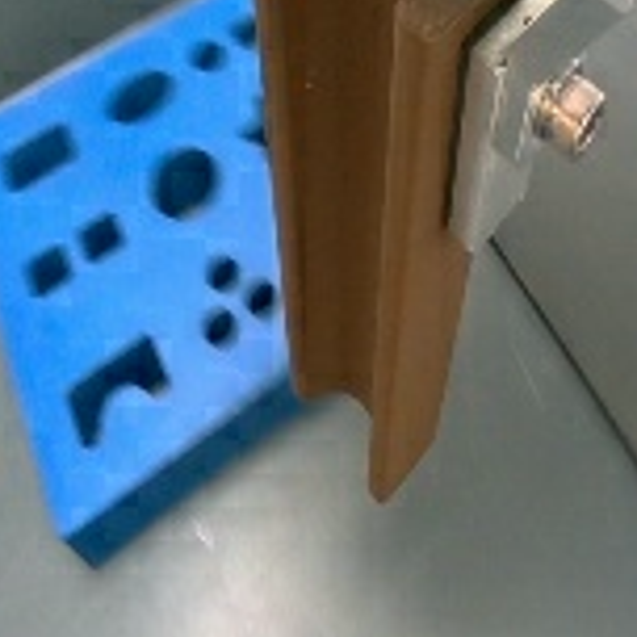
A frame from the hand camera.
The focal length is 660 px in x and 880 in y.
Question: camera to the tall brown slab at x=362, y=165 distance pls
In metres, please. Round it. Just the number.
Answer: 0.16

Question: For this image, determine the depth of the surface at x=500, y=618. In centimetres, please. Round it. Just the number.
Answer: 36

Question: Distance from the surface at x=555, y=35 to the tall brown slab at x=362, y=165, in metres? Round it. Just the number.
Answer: 0.07

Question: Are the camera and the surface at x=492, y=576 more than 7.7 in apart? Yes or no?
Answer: yes

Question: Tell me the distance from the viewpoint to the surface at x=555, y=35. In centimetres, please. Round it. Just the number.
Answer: 10

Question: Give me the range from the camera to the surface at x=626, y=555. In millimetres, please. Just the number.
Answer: 368

